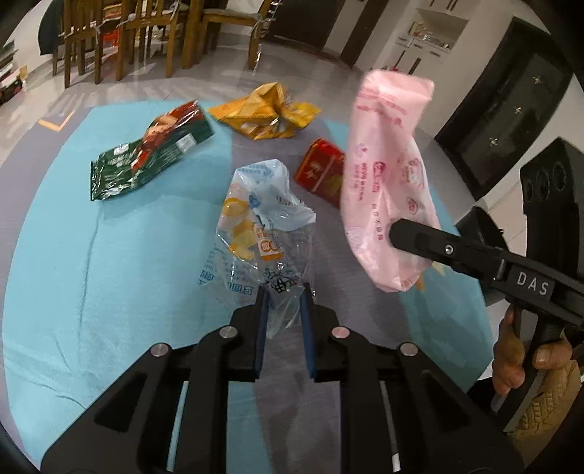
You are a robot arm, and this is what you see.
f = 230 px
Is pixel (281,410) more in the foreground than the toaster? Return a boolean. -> no toaster in this image
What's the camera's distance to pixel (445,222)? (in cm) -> 32.4 cm
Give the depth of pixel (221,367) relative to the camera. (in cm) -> 6.2 cm
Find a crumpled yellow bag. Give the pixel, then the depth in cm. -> (264,116), 22.1 cm
